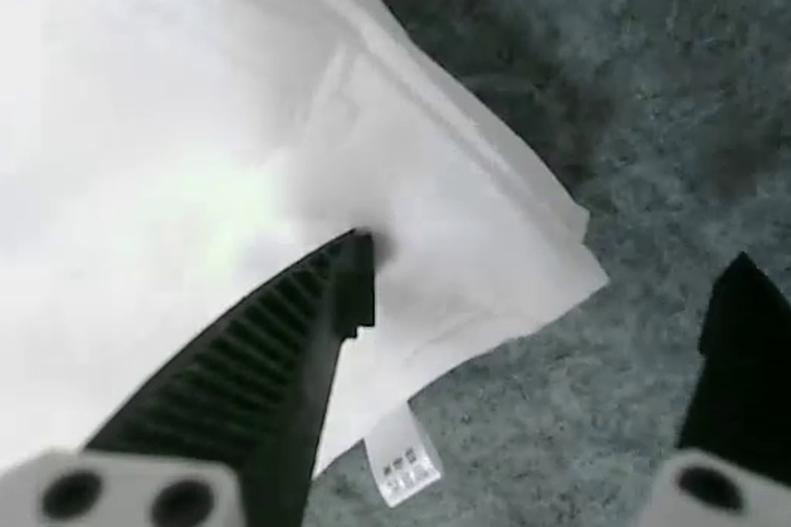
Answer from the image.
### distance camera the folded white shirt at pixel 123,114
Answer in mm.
129 millimetres

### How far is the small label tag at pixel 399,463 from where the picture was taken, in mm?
147 millimetres

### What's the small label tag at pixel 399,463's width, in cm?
1.4 centimetres

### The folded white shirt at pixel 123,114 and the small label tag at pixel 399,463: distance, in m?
0.092 metres

